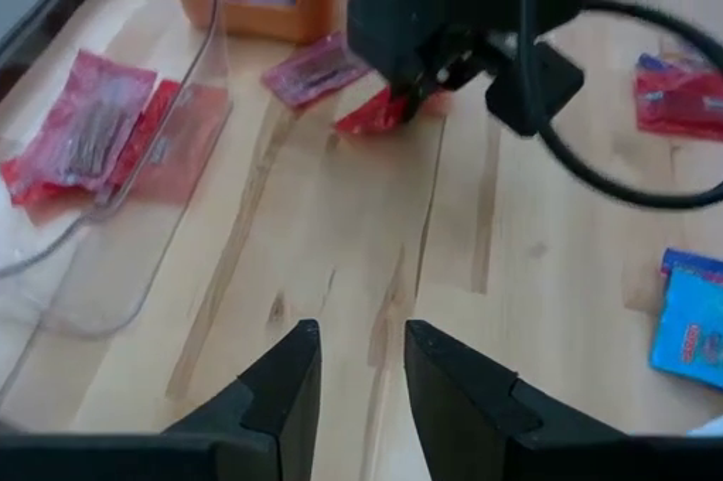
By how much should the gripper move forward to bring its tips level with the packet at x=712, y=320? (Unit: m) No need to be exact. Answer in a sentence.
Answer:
Depth-wise, along the approach, the packet at x=712, y=320 lies in front of the fingers by 0.14 meters.
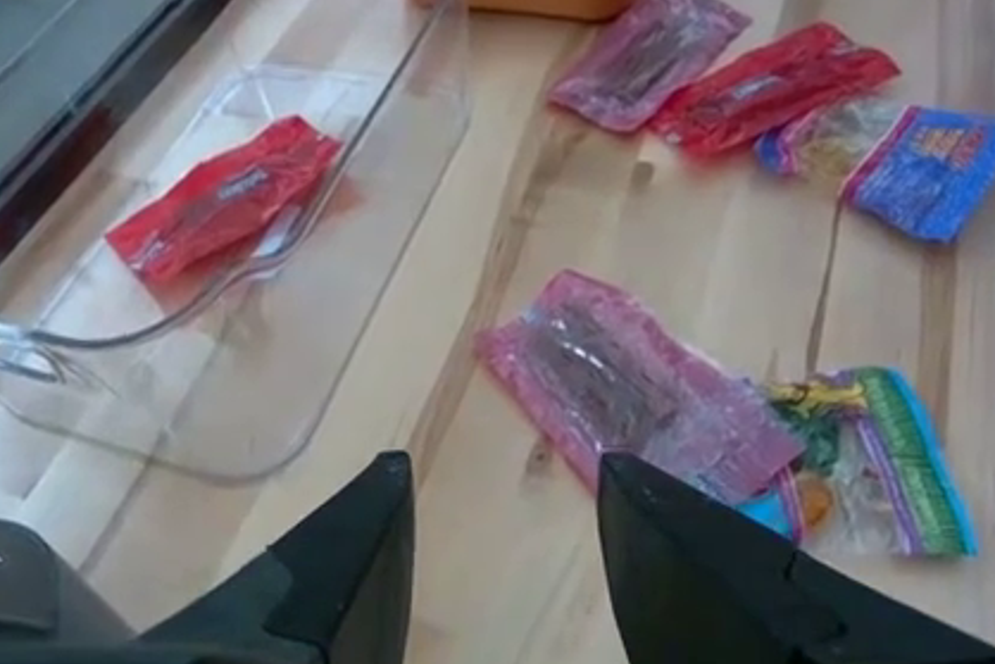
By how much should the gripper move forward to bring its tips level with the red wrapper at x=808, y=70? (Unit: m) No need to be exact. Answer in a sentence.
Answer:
Depth-wise, along the approach, the red wrapper at x=808, y=70 lies in front of the fingers by 0.29 meters.
